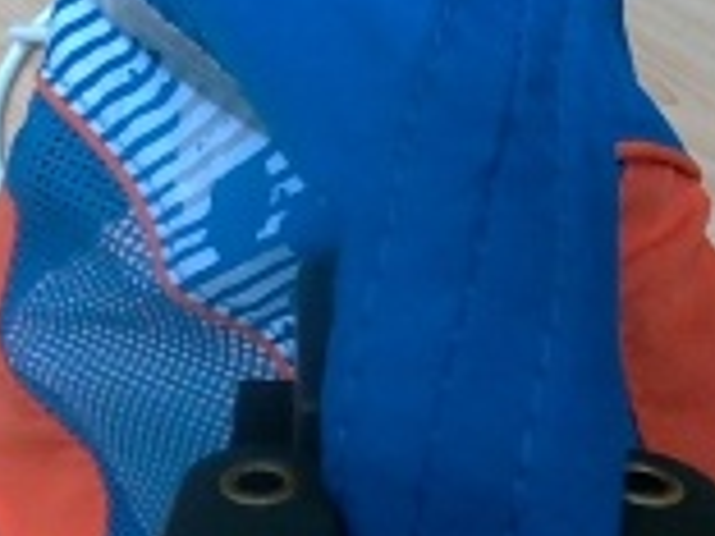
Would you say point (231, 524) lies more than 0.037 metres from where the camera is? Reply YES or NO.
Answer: YES
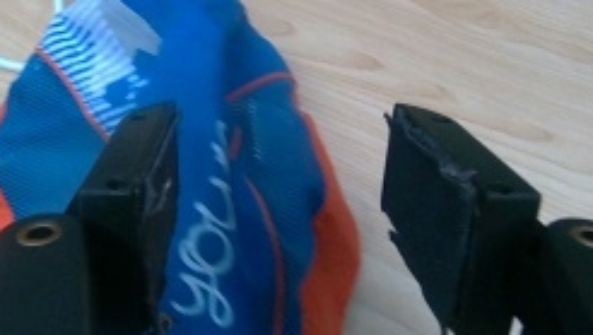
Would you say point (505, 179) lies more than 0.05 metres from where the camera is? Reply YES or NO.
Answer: YES
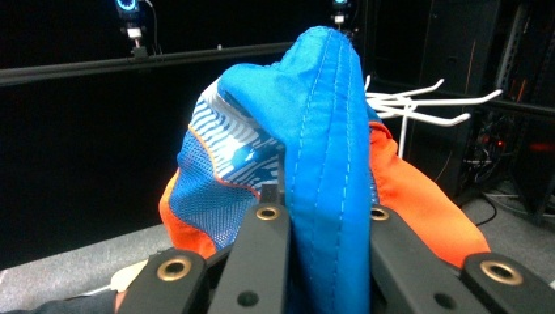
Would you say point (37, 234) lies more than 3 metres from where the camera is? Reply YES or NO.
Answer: NO
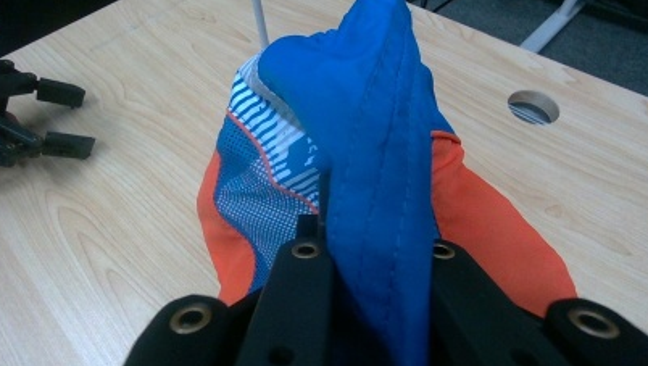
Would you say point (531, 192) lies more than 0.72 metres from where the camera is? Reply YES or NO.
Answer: NO
